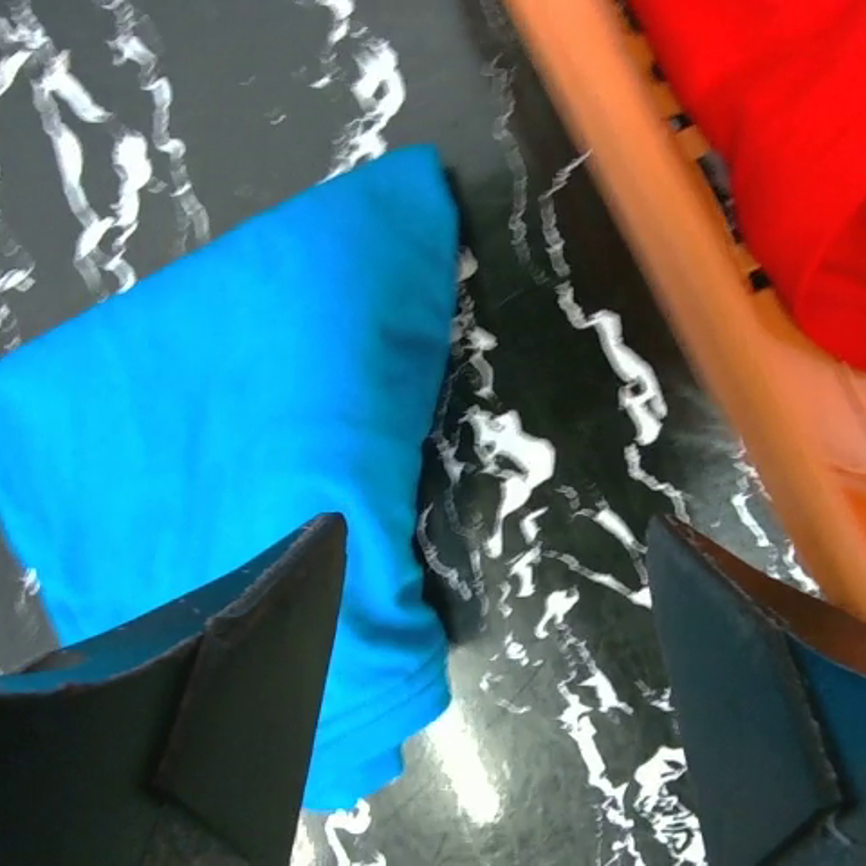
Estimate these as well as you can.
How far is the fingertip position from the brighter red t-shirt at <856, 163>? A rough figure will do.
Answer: 140 millimetres
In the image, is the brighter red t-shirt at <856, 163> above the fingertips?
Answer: yes
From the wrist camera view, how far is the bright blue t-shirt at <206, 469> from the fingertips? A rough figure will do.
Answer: 154 millimetres
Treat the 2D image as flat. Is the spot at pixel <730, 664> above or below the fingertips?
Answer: below
